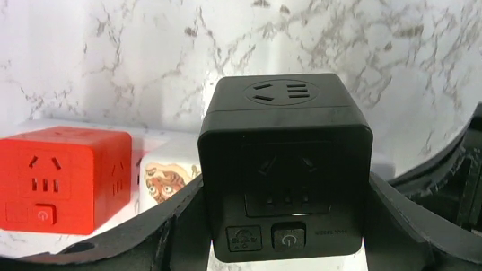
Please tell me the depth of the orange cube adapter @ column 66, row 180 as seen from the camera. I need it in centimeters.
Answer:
21.4 centimeters
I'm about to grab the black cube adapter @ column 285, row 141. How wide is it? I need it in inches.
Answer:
2.2 inches
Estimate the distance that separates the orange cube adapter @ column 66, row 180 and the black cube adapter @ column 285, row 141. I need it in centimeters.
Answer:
17.0 centimeters
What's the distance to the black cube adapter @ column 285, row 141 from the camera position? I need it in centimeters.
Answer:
11.6 centimeters
